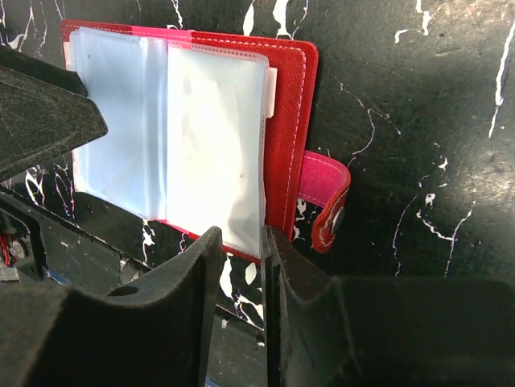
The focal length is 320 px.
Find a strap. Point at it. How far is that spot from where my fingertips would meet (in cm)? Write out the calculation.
Where the fingertips would meet: at (240, 232), depth ≈ 14.9 cm
Strap: at (324, 176), depth ≈ 13.1 cm
Ahead = object depth - fingertip depth = 13.1 - 14.9 = -1.8 cm
Right of the fingertips ≈ 3.6 cm
Down from the fingertips ≈ -2.5 cm
Straight-line distance = √(ahead² + right² + down²) = √((-1.8)² + 3.6² + (-2.5)²) = 4.7 cm
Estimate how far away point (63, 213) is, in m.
0.25
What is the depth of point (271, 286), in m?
0.10
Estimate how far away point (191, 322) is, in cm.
7.3
